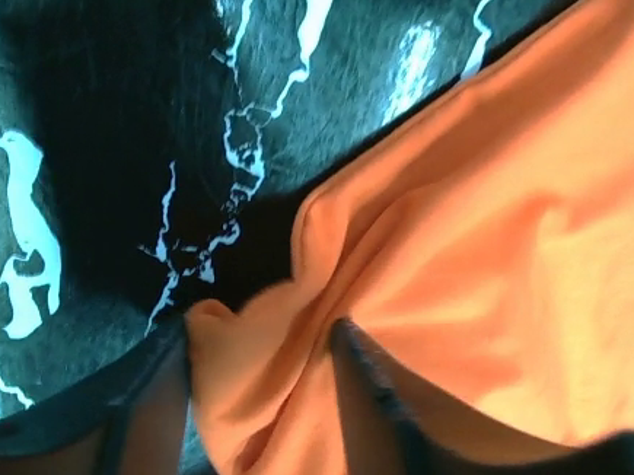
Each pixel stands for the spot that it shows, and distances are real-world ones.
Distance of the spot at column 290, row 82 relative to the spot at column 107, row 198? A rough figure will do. approx. 0.05m
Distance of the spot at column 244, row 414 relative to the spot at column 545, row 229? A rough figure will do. approx. 0.10m
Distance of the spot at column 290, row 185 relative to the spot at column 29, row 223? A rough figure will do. approx. 0.06m
